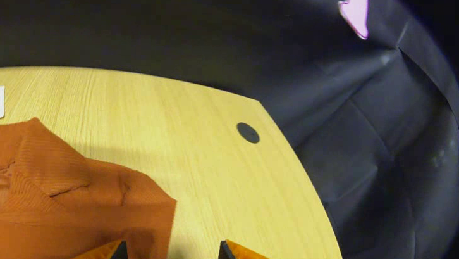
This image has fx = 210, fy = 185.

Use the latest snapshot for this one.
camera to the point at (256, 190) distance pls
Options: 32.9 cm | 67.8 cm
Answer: 32.9 cm
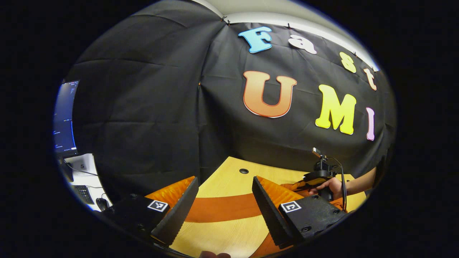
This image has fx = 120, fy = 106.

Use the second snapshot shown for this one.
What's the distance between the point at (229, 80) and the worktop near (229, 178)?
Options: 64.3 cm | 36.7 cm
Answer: 64.3 cm
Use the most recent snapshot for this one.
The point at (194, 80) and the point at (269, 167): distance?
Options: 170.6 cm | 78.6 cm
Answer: 78.6 cm
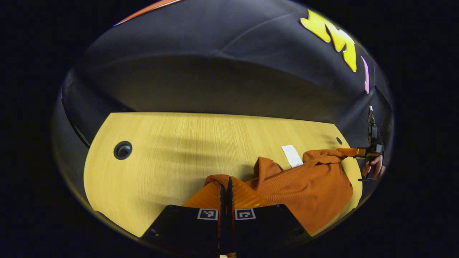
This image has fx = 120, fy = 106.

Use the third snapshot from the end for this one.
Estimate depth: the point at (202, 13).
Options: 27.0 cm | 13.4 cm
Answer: 27.0 cm
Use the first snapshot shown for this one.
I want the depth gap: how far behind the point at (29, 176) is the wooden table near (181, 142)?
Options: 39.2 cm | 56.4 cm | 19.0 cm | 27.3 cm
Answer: 19.0 cm
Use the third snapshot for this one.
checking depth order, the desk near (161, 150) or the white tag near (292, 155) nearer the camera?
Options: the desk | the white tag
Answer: the desk
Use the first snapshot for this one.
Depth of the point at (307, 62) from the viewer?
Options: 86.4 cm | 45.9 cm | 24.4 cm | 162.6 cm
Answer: 45.9 cm
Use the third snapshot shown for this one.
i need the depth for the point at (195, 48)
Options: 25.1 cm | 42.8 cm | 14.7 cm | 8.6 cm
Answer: 14.7 cm
